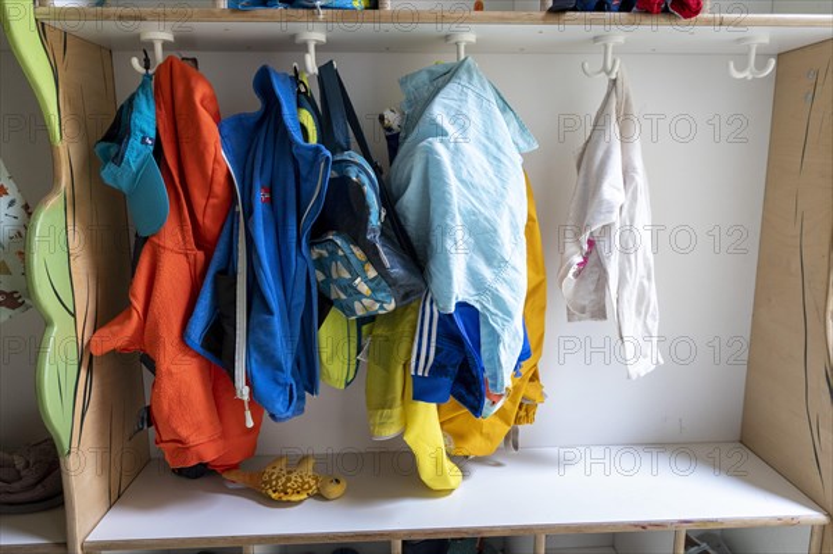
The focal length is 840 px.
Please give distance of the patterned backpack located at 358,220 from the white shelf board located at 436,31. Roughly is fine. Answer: It comes to 274 millimeters.
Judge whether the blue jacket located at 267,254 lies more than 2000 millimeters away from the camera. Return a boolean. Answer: False
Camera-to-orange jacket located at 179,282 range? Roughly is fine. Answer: 1103 millimeters, roughly.
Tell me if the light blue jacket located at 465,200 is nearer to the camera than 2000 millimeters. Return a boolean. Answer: True
